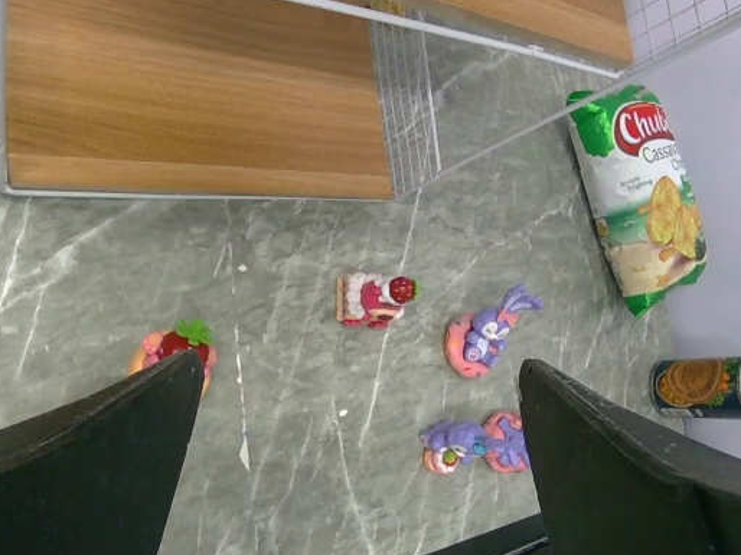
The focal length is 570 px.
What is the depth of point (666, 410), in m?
0.698
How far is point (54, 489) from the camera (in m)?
0.084
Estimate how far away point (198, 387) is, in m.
0.152
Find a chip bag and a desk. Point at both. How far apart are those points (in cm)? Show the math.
Chip bag: pixel (642, 196), depth ≈ 62.9 cm
Desk: pixel (281, 427), depth ≈ 43.5 cm
Gap across the image ≈ 42.7 cm
Depth gap = 62.9 − 43.5 = 19.4 cm
Total distance = √(gap across the image² + depth gap²) = √(42.7² + 19.4²) = 46.9 cm
